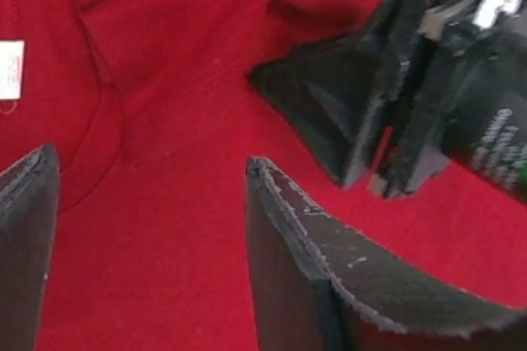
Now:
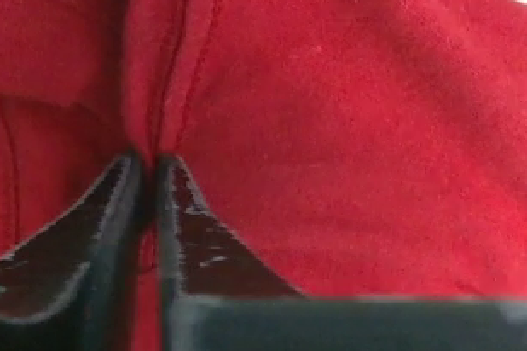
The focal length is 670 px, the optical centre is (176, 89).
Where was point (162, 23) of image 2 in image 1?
out of view
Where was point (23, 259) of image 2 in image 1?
on the gripper
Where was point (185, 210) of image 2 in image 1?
on the gripper
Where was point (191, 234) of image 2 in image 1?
on the gripper
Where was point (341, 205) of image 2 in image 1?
out of view
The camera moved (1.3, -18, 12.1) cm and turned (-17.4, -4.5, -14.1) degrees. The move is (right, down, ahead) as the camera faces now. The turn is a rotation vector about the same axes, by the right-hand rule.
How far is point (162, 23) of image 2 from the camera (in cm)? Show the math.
Match in image 1: out of view, so can't triangulate
Depth ≈ 12.7 cm
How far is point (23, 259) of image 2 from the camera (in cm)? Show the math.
Match in image 1: it moves with the camera, so can't triangulate
Depth ≈ 8.6 cm
